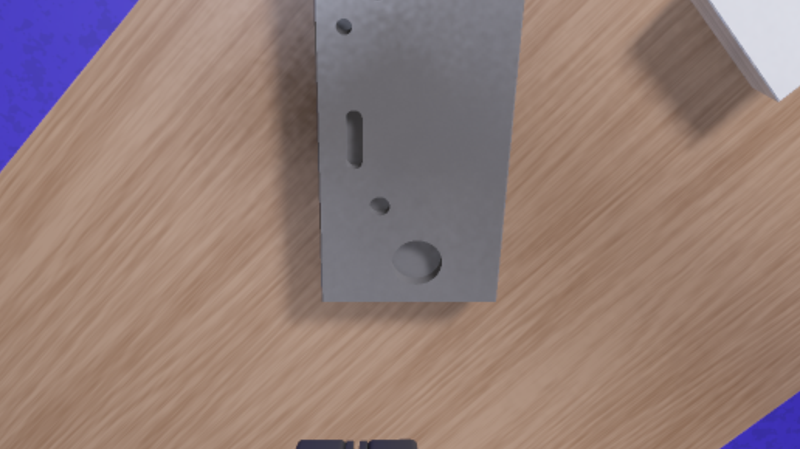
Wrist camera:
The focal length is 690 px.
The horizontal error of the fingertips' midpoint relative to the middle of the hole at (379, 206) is 12 mm.
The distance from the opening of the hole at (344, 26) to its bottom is 7 mm.
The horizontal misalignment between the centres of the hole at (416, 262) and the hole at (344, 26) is 78 mm.
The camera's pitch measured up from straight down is 27 degrees.
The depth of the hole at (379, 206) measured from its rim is 3 mm.
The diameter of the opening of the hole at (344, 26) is 5 mm.
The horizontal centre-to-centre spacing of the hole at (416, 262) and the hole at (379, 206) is 23 mm.
